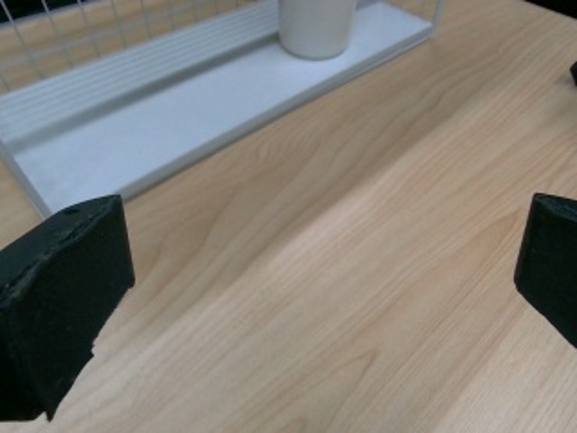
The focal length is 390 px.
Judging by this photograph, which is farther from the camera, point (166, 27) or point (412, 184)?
point (166, 27)

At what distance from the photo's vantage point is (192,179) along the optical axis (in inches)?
10.85

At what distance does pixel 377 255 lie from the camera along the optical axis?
23.8cm

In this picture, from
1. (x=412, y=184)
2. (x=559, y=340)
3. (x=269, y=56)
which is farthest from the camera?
(x=269, y=56)

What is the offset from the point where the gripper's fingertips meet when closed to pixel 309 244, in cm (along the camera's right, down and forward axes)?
(0.1, 1.5, 13.1)

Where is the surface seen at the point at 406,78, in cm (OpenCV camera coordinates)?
(11.1, -12.9, 36.4)

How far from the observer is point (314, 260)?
0.771ft

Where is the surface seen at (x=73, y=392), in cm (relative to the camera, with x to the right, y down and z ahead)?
(-10.2, 8.3, 18.6)

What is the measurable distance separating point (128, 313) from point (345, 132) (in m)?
0.20

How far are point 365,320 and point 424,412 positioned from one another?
52mm

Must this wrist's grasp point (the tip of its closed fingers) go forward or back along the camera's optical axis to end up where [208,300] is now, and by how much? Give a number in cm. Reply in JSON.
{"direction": "forward", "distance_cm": 10.6}

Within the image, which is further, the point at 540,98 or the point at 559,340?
the point at 540,98

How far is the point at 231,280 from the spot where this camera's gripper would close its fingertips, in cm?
12.7

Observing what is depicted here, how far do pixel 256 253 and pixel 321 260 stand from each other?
0.04m

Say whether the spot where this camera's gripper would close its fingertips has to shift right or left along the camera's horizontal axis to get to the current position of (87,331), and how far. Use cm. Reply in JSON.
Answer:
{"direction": "left", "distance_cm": 5.1}

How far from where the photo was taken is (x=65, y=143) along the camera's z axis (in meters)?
0.27

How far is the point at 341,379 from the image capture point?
192mm

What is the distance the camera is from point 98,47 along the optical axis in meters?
0.38

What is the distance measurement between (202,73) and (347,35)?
5.15 inches

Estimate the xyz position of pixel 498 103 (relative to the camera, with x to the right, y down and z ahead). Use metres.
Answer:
(0.187, -0.100, 0.343)

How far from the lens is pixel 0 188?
26.6 centimetres

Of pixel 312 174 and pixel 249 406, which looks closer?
pixel 249 406

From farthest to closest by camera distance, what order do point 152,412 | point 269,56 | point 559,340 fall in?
point 269,56 > point 559,340 > point 152,412

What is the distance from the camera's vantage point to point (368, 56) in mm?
356

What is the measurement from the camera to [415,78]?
14.37 inches

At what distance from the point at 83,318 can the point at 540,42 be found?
20.12 inches

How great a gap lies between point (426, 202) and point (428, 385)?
12.2 centimetres
